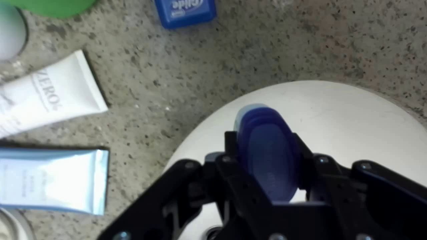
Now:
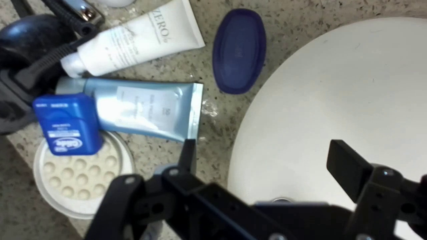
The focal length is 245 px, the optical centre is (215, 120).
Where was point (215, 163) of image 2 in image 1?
hidden
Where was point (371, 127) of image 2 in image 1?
hidden
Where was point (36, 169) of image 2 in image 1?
out of view
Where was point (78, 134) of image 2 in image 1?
out of view
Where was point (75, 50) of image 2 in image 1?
out of view
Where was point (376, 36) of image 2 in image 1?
[293, 99]
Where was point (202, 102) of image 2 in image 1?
[109, 169]
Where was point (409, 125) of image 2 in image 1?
hidden
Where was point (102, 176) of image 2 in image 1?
out of view
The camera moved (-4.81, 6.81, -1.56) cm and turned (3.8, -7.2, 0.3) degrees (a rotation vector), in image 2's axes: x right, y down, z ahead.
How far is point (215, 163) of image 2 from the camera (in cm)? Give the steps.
Match in image 1: hidden, so can't triangulate
Depth by eye: about 22.5 cm
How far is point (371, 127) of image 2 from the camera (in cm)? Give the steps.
Match in image 1: hidden, so can't triangulate
Depth by eye: about 22.6 cm
